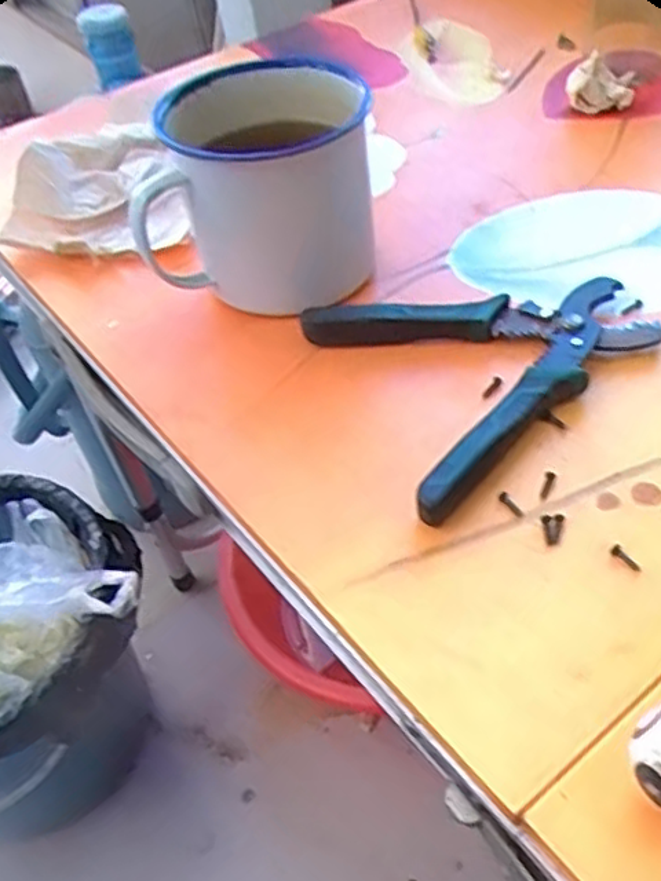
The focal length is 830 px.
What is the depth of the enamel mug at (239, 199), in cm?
42.7
